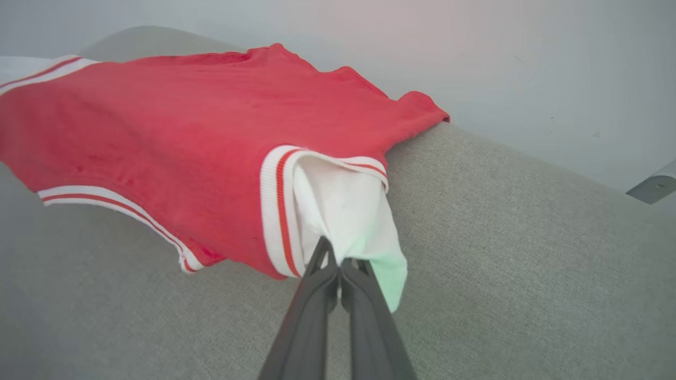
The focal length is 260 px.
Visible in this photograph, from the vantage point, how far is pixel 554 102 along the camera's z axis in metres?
0.361

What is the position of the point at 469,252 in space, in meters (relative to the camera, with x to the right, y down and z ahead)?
(0.110, 0.036, 0.220)

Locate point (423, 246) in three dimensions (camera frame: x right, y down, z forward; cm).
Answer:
(7.2, 3.1, 22.3)

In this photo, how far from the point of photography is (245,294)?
209mm

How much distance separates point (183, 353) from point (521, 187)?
1.101 ft

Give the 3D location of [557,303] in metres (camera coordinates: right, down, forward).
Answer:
(0.170, 0.074, 0.197)

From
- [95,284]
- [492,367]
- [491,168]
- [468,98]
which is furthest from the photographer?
[468,98]

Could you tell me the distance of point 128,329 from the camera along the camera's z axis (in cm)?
20.5

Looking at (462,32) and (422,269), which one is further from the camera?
(462,32)

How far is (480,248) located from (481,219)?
1.18 inches

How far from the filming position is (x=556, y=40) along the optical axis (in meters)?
0.309

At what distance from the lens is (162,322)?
0.204 meters

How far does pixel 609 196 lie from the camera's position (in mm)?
257

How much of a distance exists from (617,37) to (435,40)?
0.702 ft

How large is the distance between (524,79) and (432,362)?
0.397 m

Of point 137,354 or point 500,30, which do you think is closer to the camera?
point 137,354

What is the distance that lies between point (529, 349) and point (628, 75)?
35.3 centimetres

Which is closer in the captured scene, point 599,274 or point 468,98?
point 599,274

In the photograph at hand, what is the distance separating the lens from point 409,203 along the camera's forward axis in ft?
0.805

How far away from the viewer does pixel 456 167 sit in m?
0.272

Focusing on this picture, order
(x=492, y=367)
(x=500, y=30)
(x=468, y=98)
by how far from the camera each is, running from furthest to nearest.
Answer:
(x=468, y=98) > (x=500, y=30) > (x=492, y=367)

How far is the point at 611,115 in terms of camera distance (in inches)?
13.08

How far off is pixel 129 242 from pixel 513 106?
52.7cm
